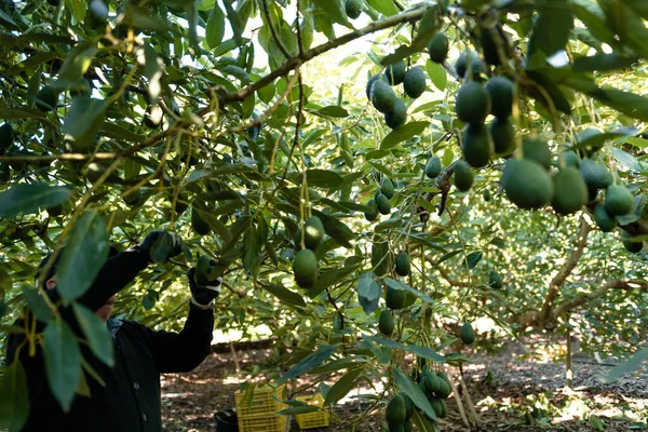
The distance between the lens and the green leaf at pixel (82, 256) is 1.8 m.
The Euclidean distance from the cluster of avocados at pixel (307, 252) to the green leaf at pixel (82, 256) measures 0.6 m.
The depth of the cluster of avocados at pixel (307, 252) is 2.2 m.
Along the camera's viewing axis, the spot at pixel (68, 350) is 1.7 m out.
The z-distance from the camera to the avocado fruit at pixel (527, 184) is 1.8 m.
The range from the camera to the spot at pixel (531, 194) is 1.8 m.
